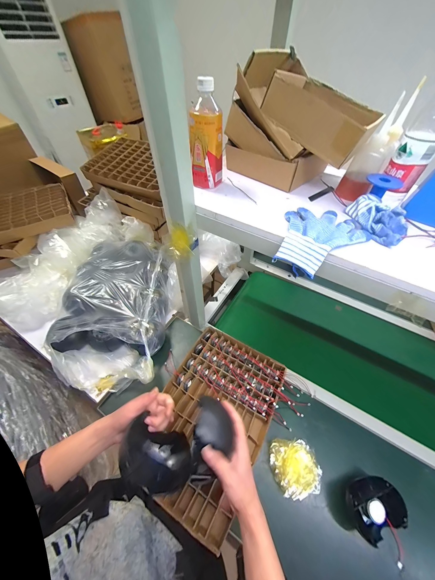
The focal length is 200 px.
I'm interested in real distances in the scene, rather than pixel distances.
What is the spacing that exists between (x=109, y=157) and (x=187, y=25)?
0.91 meters

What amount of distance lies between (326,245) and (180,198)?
0.28 m

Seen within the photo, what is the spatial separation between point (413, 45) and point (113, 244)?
1.21 metres

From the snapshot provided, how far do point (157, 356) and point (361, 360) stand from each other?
759mm

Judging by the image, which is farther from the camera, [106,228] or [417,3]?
[106,228]

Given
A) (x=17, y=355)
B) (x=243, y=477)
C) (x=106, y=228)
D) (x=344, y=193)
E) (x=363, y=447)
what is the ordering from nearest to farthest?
1. (x=243, y=477)
2. (x=344, y=193)
3. (x=363, y=447)
4. (x=106, y=228)
5. (x=17, y=355)

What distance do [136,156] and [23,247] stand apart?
2.251ft

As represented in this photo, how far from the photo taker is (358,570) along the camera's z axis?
1.485 ft

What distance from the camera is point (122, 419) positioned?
14.27 inches

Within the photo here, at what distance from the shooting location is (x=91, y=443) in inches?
14.13

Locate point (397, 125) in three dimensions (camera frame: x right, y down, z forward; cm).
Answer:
(37.1, -34.0, 42.1)

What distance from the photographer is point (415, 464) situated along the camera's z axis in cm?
56.9

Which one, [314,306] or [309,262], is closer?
[309,262]

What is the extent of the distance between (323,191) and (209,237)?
578 millimetres

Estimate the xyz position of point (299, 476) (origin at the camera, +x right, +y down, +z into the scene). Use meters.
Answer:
(0.193, 0.438, 0.481)

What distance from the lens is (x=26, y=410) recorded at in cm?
99.6

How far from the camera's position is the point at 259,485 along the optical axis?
1.782 feet

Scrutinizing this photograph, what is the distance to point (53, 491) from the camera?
0.34 m

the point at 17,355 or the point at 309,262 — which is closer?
the point at 309,262

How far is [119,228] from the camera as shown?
104.5cm

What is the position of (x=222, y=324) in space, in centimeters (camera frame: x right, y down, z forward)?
(2.2, 15.6, 93.4)

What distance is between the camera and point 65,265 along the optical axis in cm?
88.0

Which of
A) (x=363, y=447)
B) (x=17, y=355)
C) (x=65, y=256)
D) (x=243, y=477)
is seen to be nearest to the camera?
(x=243, y=477)
